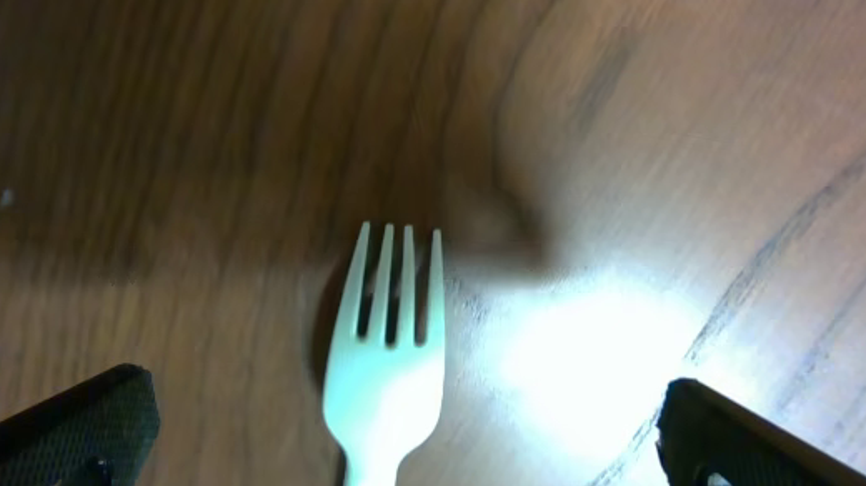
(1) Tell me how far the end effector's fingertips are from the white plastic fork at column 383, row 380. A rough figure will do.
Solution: 2 cm from the fingertips.
